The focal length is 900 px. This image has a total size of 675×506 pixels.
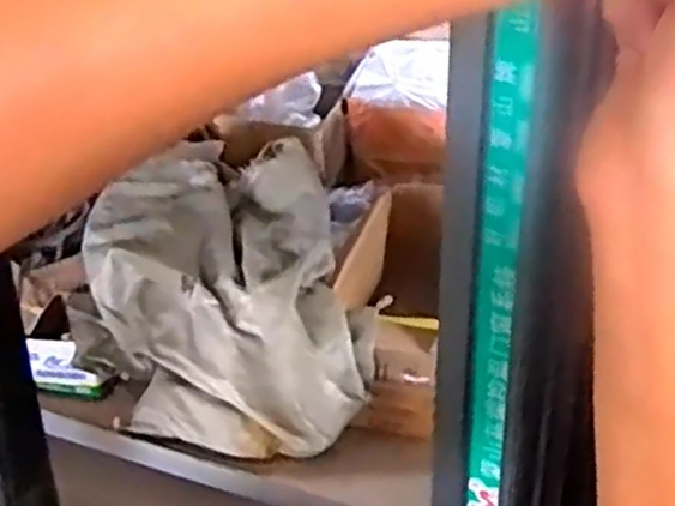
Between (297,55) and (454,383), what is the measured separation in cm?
39.3

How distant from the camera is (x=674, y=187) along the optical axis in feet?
0.731

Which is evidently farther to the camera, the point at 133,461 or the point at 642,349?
the point at 133,461

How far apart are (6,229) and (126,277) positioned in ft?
3.213

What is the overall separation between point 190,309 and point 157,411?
0.444 feet

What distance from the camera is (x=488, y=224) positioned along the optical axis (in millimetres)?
488

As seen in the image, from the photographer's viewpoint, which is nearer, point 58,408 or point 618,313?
point 618,313

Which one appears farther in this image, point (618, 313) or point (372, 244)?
point (372, 244)

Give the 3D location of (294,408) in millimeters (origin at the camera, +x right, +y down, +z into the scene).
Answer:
(-51, 183, 1056)

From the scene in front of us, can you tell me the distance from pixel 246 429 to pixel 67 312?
1.084ft

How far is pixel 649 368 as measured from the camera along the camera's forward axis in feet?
0.784

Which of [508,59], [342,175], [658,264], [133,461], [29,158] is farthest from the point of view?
[342,175]

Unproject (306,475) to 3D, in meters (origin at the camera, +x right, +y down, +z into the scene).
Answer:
(-0.039, 0.276, 1.113)

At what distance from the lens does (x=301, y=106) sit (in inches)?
66.14

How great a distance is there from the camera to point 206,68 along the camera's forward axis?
186 mm

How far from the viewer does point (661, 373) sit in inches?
9.32

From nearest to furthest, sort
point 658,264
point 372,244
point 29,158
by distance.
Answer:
1. point 29,158
2. point 658,264
3. point 372,244

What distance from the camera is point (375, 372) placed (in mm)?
1095

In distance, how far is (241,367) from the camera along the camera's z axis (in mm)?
1077

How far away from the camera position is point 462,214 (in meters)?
0.498

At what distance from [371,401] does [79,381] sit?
15.48 inches

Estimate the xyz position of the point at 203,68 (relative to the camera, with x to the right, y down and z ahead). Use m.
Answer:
(-0.028, -0.038, 0.186)

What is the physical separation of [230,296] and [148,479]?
0.273 m
